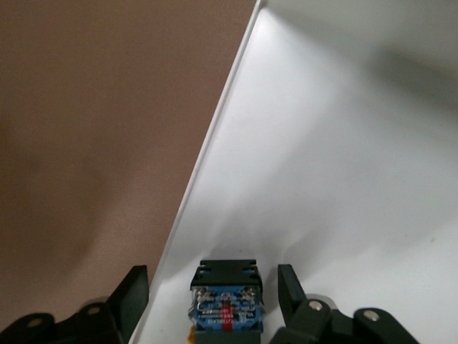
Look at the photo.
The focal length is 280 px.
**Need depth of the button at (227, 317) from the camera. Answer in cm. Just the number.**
14.5

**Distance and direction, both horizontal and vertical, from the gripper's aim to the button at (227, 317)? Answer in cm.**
right by 0.9; down by 1.4

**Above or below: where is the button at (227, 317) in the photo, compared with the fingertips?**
below

